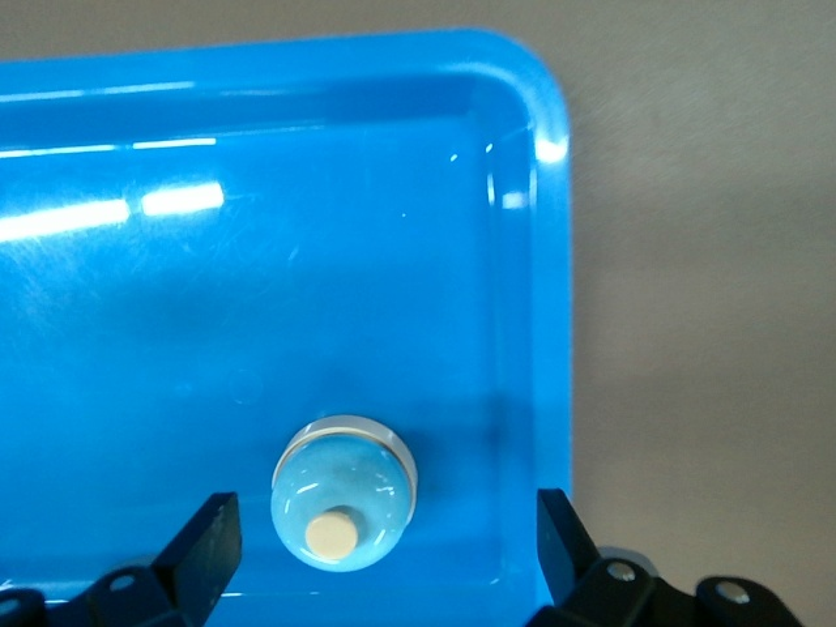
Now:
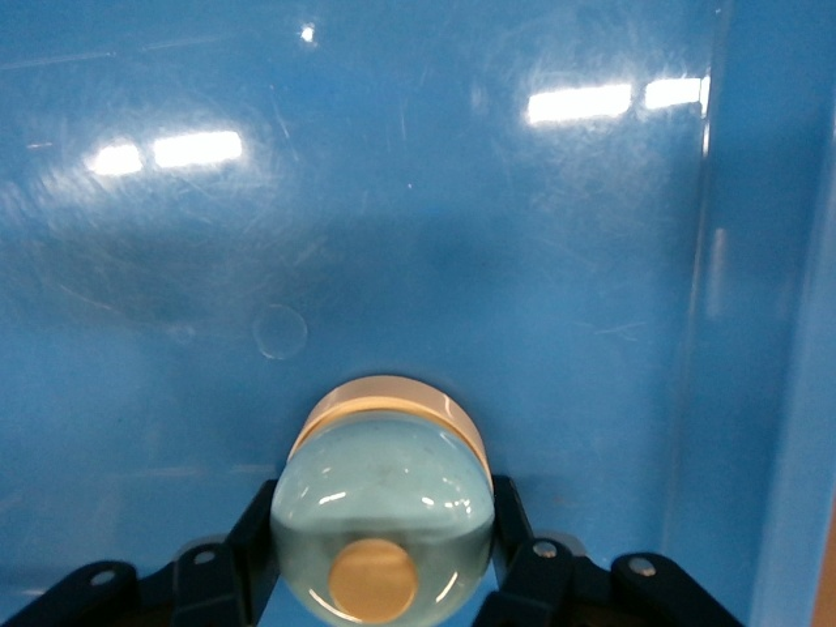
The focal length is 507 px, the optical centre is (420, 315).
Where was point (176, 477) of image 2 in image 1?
[180, 485]
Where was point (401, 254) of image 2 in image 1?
[318, 336]
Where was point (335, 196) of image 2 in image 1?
[275, 303]
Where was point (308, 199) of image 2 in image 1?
[260, 305]
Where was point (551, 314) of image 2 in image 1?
[413, 368]
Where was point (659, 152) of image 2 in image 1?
[466, 271]
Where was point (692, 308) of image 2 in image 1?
[498, 362]
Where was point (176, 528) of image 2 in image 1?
[180, 521]
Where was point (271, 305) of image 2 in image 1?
[239, 370]
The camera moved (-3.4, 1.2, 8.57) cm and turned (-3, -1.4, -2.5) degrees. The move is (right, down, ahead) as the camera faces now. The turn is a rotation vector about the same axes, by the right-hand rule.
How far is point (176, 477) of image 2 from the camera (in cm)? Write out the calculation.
Same point in image 1: (180, 485)
Lens distortion: small
With the camera's turn undone = (180, 485) rotated by (3, 1.4, 2.5) degrees = (192, 444)
Shift in y = 444 - 477 = -33 px
Pixels from centre = 444 - 315 = 129 px
Depth = (focal length * move down - pixels from centre * move ahead) / shift = (507 * 1.2 - 129 * 8.57) / (-33) = (608.4 - 1105.53) / (-33) = -497.13 / (-33) = 15.1 cm
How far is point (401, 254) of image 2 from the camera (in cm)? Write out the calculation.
Same point in image 1: (318, 336)
Lens distortion: small
With the camera's turn undone = (318, 336) rotated by (3, 1.4, 2.5) degrees = (331, 305)
Shift in x = 331 - 401 = -70 px
Pixels from centre = 331 - 420 = -89 px
Depth = (focal length * move right - pixels from centre * move ahead) / shift = (507 * (-3.4) - (-89) * 8.57) / (-70) = (-1723.8 - (-762.73)) / (-70) = -961.07 / (-70) = 13.7 cm
